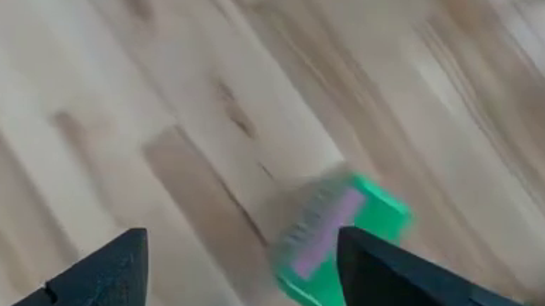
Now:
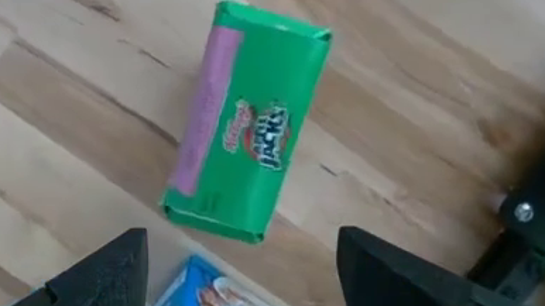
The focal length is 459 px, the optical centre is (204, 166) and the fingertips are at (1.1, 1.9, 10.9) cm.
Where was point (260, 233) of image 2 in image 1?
out of view
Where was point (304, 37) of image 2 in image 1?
[396, 210]
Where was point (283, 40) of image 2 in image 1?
[385, 207]
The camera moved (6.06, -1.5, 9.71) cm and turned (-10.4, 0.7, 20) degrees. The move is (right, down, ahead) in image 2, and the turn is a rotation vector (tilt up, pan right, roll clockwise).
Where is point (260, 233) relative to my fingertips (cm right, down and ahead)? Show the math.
Match in image 1: out of view, so can't triangulate
Depth ≈ 15.4 cm
Right of the camera = (x - centre x) * depth / focal length = (260 - 204) * 15.4 / 459 = 1.9 cm
Down from the camera = (y - centre y) * depth / focal length = (233 - 166) * 15.4 / 459 = 2.2 cm
Offset = (right, down, depth) - fingertips = (1.9, 2.2, 15.4) - (1.1, 1.9, 10.9) = (0.8, 0.3, 4.5) cm
Between the fingers? no
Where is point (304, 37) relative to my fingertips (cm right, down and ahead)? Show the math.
Match in image 1: (396, 210)
Lens distortion: small
Without the rotation = (396, 210) rotated by (10.4, -0.7, -20) degrees = (381, 60)
Shift in x = 381 - 304 = 77 px
Pixels from centre = 381 - 204 = 177 px
Depth = (focal length * move right - pixels from centre * move ahead) / shift = (459 * 6.06 - 177 * 9.71) / 77 = (2781.54 - 1718.67) / 77 = 1062.87 / 77 = 13.8 cm
Right of the camera = (x - centre x) * depth / focal length = (304 - 204) * 13.8 / 459 = 3.0 cm
Down from the camera = (y - centre y) * depth / focal length = (37 - 166) * 13.8 / 459 = -3.9 cm
Offset = (right, down, depth) - fingertips = (3.0, -3.9, 13.8) - (1.1, 1.9, 10.9) = (1.9, -5.8, 2.9) cm
Between the fingers? no
